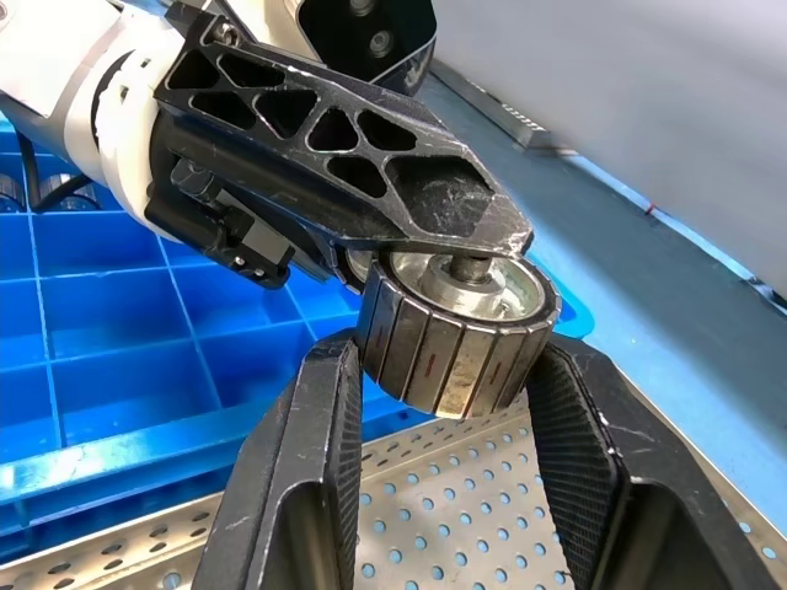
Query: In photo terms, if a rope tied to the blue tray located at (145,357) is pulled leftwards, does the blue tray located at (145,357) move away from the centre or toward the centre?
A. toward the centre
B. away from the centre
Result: B
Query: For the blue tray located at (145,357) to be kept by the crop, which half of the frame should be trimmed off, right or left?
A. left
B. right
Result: B
